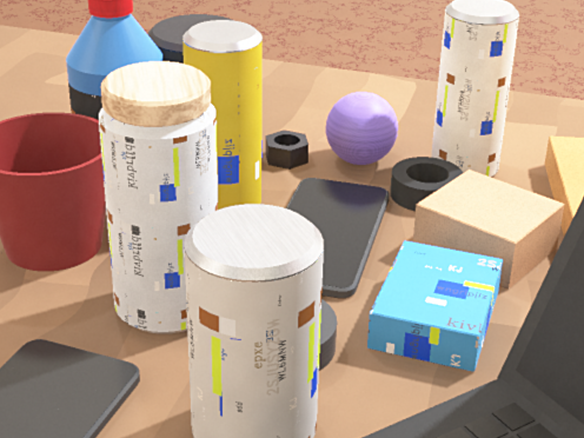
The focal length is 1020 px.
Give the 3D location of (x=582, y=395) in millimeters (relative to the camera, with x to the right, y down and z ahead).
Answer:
(149, 90, 526)

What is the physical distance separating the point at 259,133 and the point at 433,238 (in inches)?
5.56

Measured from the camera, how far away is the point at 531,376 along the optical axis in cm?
55.1

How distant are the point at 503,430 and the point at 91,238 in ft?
0.980

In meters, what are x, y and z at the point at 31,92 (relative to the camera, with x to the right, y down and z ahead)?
(-0.235, -0.114, 0.922)

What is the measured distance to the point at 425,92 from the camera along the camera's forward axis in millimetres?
939

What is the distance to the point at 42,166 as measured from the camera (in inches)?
27.90

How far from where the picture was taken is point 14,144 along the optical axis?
2.278 ft

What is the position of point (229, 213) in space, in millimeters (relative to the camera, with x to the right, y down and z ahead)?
(-31, -3, 500)

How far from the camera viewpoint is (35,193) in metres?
0.630

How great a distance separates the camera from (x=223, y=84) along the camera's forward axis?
0.675 metres

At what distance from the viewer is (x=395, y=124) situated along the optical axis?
31.10 inches

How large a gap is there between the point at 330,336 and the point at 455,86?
252mm

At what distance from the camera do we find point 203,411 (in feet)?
1.676

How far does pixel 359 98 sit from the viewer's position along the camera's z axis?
0.785m
